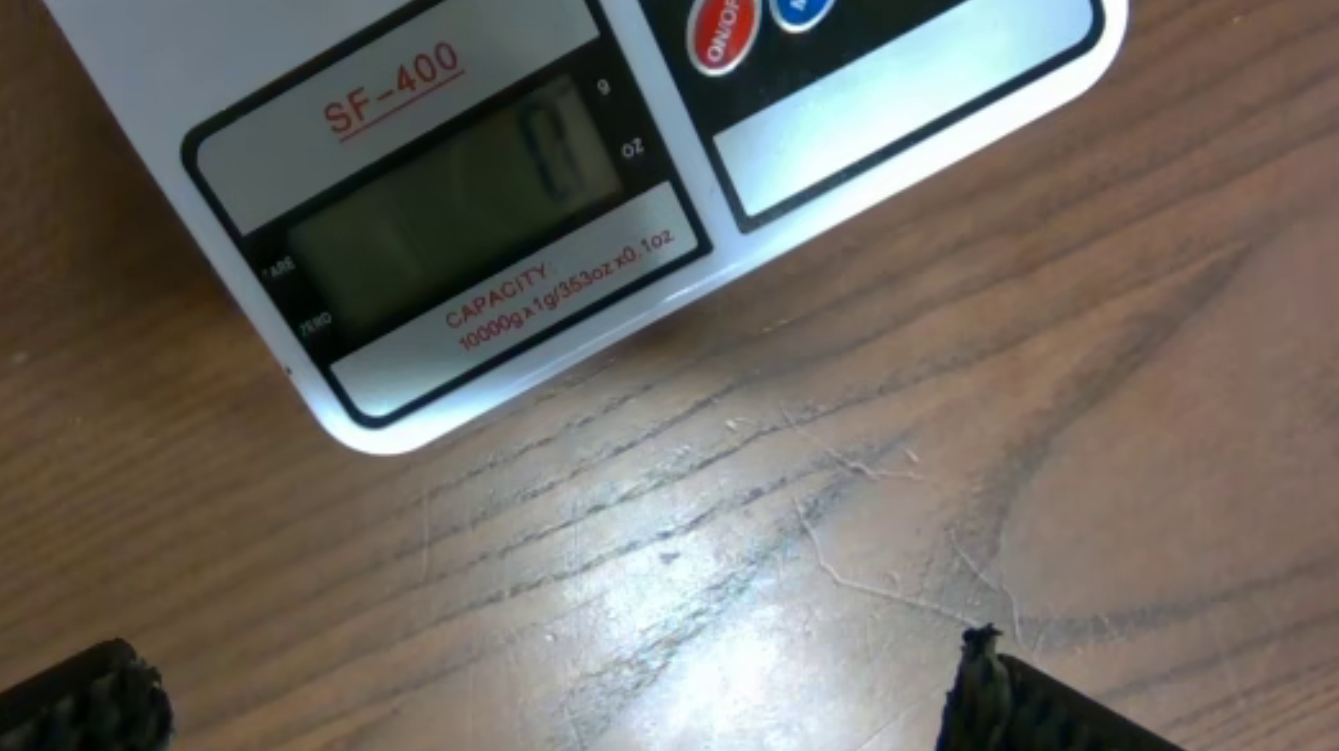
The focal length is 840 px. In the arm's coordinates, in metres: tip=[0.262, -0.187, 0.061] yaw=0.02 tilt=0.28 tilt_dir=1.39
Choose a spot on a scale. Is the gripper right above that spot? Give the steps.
Scale: at (483, 142)
Going straight down, the gripper lands at: (534, 509)
Offset right in the picture ~ -0.009 m
Offset up in the picture ~ 0.068 m
Picture right, in the arm's axes = (cos(yaw), sin(yaw)) = (cos(0.02), sin(0.02)) = (1.000, 0.020)
Picture up, in the arm's axes = (-sin(yaw), cos(yaw)) = (-0.020, 1.000)
Move = offset right * picture right + offset up * picture up = -0.009 * (1.000, 0.020) + 0.068 * (-0.020, 1.000) = (-0.010, 0.068) m
Goal = tip + move = (0.262, -0.187) + (-0.010, 0.068) = (0.252, -0.119) m
Distance to move = sqrt((-0.010)**2 + 0.068**2) = 0.069 m
Lined up (within 0.02 m)? 0.069 >= 0.02, so no
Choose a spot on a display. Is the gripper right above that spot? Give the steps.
Display: at (419, 231)
Going straight down, the gripper lands at: (534, 509)
Offset right in the picture ~ -0.020 m
Offset up in the picture ~ 0.054 m
Picture right, in the arm's axes = (cos(yaw), sin(yaw)) = (cos(0.02), sin(0.02)) = (1.000, 0.020)
Picture up, in the arm's axes = (-sin(yaw), cos(yaw)) = (-0.020, 1.000)
Move = offset right * picture right + offset up * picture up = -0.020 * (1.000, 0.020) + 0.054 * (-0.020, 1.000) = (-0.021, 0.054) m
Goal = tip + move = (0.262, -0.187) + (-0.021, 0.054) = (0.241, -0.133) m
Distance to move = sqrt((-0.021)**2 + 0.054**2) = 0.058 m
Lined up (within 0.02 m)? 0.058 >= 0.02, so no
